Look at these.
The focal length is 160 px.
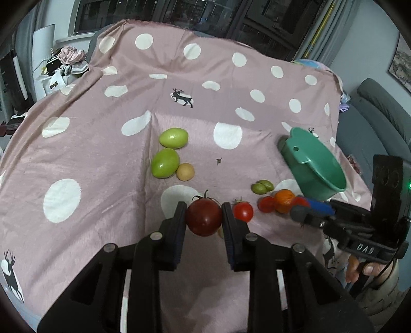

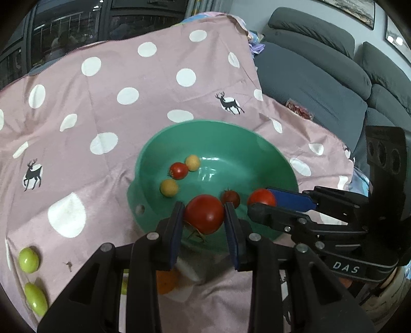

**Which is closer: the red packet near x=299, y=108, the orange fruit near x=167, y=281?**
the orange fruit

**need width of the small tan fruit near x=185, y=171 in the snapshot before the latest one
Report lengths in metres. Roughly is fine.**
0.03 metres

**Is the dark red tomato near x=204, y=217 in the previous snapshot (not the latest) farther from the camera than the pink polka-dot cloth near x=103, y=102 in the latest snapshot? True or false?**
false

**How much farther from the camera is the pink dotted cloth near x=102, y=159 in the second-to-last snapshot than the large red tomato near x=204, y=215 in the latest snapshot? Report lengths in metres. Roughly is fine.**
0.11 metres

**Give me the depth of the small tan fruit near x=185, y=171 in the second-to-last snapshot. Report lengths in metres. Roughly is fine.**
0.23 metres

